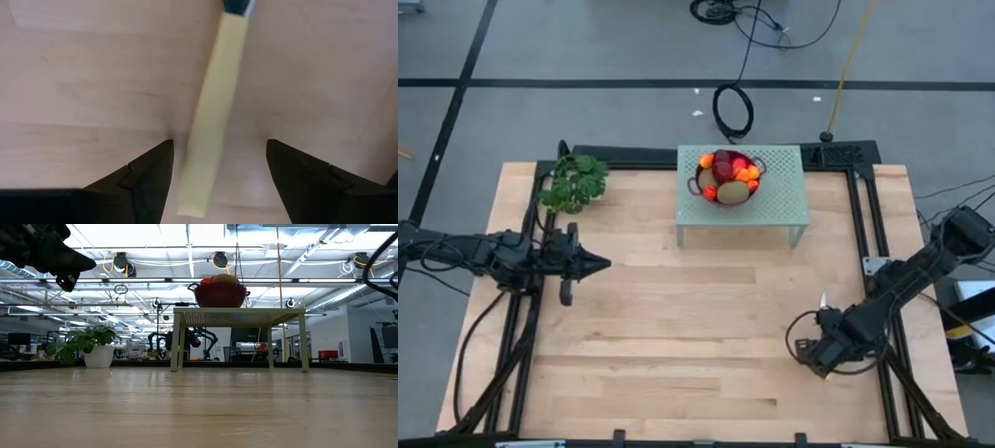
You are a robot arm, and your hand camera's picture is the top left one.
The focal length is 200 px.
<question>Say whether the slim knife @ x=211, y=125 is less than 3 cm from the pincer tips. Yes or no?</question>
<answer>Yes</answer>
